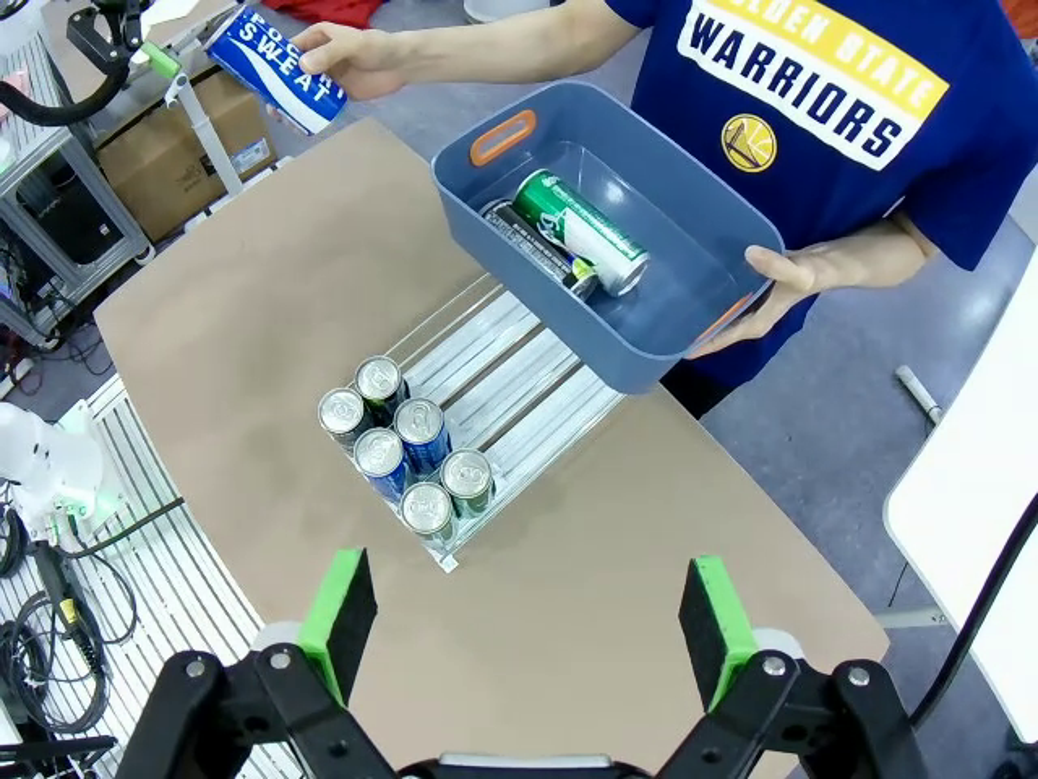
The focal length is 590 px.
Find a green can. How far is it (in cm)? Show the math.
Position in the image: (549, 203)
Endpoints: (524, 181), (637, 280)
Size in the image = √((637 − 524)² + (280 − 181)²) = 150 px
Real size ≈ 13.6 cm
Distance from the camera = focal length × real size ÷ size in the image = 590 × 13.6 ÷ 150 = 53.5 cm
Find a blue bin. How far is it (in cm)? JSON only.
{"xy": [571, 130], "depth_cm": 56.6}
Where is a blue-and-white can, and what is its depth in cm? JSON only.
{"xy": [247, 44], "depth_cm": 36.1}
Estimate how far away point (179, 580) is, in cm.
78.0
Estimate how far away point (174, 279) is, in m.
0.805
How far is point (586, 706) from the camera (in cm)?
63.1
